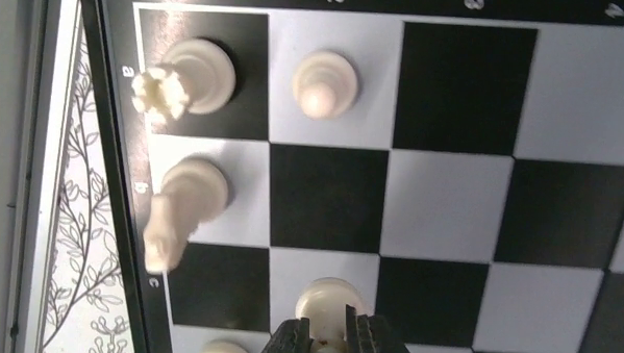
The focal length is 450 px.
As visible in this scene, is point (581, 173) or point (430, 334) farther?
point (430, 334)

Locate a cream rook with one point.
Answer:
[198, 75]

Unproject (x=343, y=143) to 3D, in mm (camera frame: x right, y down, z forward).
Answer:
(8, -9, 116)

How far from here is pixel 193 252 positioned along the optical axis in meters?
0.133

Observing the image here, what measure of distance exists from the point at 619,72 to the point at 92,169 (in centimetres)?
15.1

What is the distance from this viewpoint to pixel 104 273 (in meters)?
0.160

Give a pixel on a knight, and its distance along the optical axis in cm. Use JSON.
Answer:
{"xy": [180, 204], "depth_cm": 10.5}

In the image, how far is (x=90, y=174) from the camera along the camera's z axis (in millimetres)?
146

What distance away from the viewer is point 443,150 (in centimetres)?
11.4

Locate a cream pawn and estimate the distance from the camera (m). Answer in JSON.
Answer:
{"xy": [328, 305], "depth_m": 0.101}

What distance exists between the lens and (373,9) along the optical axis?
10.4cm

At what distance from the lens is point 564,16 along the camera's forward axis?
0.100 meters

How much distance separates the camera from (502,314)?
0.131 m

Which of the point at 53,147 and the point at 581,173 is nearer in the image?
the point at 581,173

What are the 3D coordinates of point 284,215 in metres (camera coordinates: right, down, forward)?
(-0.007, 0.011, 0.125)

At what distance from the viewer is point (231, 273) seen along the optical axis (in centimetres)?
13.4

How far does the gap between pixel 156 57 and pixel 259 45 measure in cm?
2.6

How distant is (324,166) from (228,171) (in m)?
0.026
